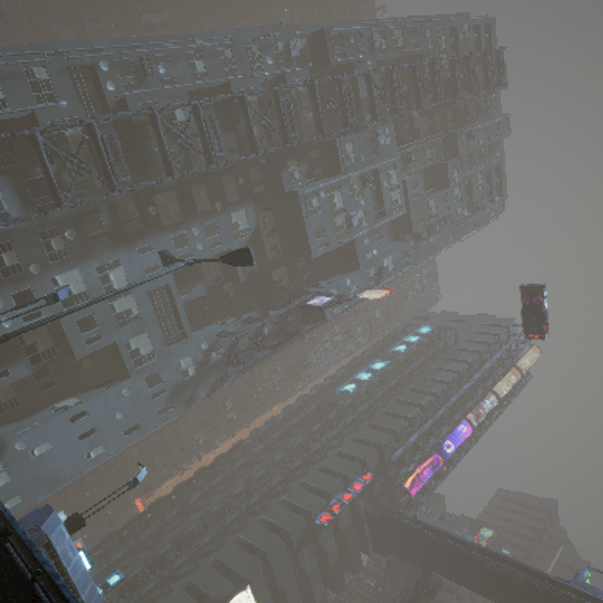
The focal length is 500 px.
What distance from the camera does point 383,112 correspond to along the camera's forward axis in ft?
180

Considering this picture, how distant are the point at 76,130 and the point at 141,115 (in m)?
4.70

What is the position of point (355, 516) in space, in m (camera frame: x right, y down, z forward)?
(5.98, 24.01, 53.25)

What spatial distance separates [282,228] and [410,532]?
33.0 meters

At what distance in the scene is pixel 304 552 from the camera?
151 feet

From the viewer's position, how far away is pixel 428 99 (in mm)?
60880

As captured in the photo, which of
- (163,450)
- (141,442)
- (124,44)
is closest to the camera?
(124,44)

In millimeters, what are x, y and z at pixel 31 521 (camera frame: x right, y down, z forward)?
(-11144, 9122, 19273)

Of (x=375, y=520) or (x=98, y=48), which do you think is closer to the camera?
(x=98, y=48)

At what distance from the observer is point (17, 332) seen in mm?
20141

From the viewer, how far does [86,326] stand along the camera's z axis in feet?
109

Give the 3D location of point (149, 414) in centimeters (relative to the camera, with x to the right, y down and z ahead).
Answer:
(-1162, 874, 3675)

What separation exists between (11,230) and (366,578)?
60.1 meters

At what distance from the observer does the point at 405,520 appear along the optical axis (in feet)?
159

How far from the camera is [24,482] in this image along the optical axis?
3053cm

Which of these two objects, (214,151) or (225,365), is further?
(225,365)

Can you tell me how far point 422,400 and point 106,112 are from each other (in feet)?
151

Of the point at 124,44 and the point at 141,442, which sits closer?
the point at 124,44

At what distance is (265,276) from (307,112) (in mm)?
14728

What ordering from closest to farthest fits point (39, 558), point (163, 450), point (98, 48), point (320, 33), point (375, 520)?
point (39, 558) < point (98, 48) < point (320, 33) < point (375, 520) < point (163, 450)

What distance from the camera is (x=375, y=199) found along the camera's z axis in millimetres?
50106

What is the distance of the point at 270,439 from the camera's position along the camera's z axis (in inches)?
2201

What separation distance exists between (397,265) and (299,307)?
1503cm
